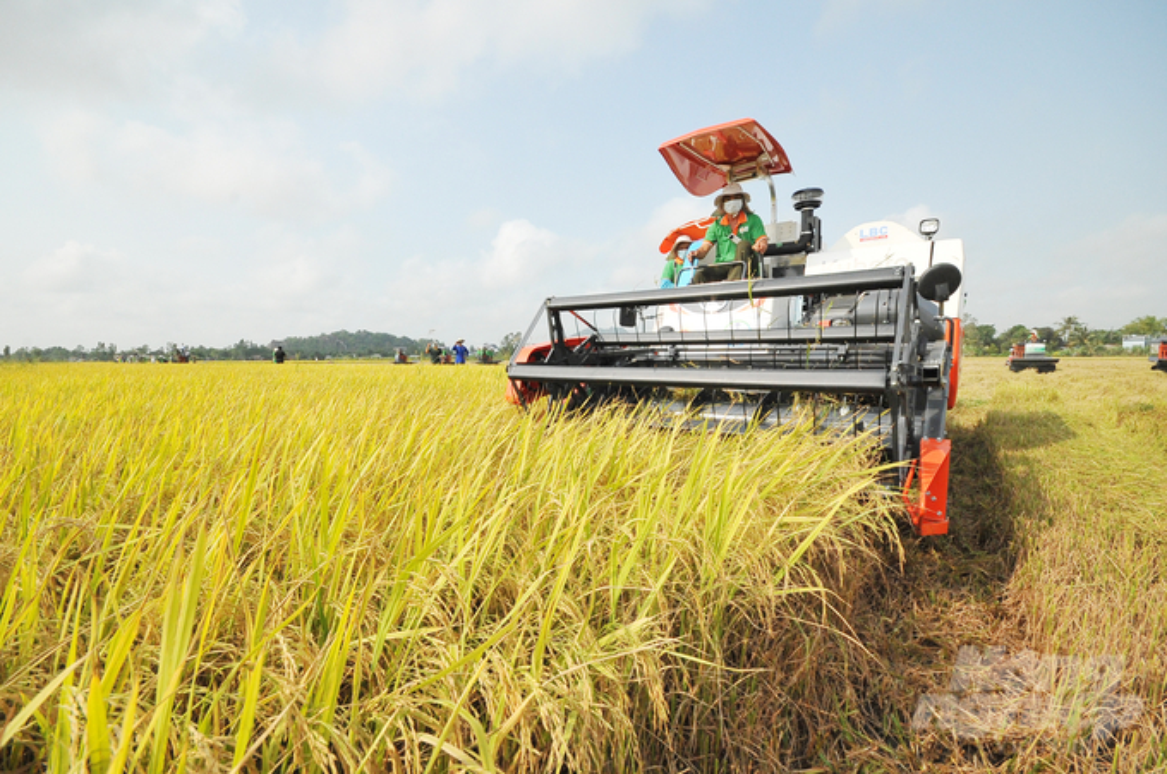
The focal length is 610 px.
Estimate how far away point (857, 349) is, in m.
3.28
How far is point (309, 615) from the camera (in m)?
1.69
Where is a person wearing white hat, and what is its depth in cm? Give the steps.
Position in the image: (730, 237)
Endpoints: (716, 280), (743, 191)
Size in the image = √((743 − 716)² + (280 − 191)²) = 93 px
Real size ≈ 70.7 cm
Depth = focal length × real size / size in the image = 610 × 70.7 / 93 = 463.7 cm
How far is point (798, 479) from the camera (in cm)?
232.8
